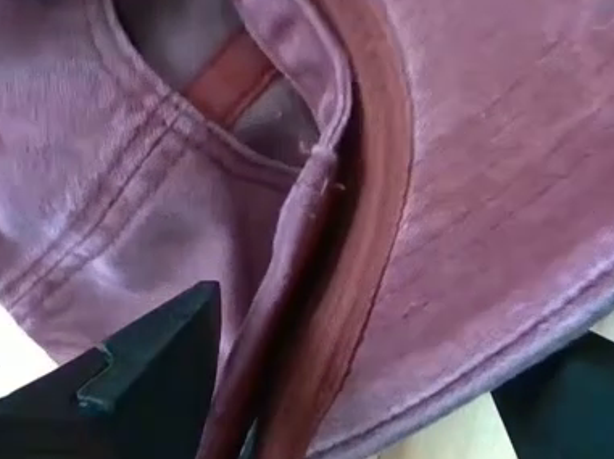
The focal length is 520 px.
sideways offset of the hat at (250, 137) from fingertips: 27 mm left.
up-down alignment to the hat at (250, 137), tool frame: 29 mm up.
